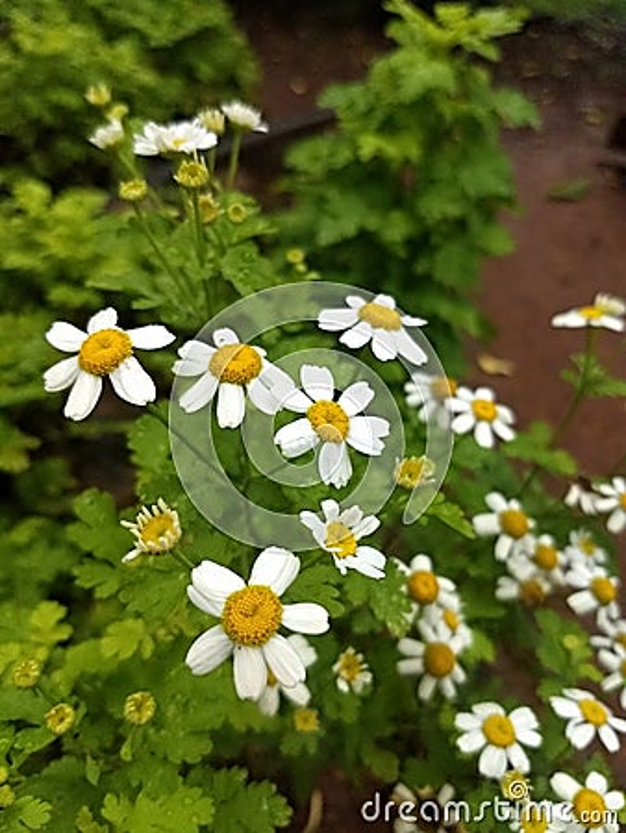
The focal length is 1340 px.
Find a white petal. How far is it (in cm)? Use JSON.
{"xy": [275, 569], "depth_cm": 19.6}
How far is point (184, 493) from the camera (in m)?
0.228
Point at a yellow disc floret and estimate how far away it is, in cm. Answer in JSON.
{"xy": [252, 615], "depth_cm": 19.4}
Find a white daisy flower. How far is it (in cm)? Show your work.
Pixel: (252, 622)
Endpoints: (258, 556), (258, 698)
Apparent size = 698 - 556 = 142 px
Real size ≈ 2.1 cm
Depth = focal length × real size / apparent size = 1340 × 2.1 / 142 = 19.8 cm
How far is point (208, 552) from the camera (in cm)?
22.0
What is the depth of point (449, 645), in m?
0.279
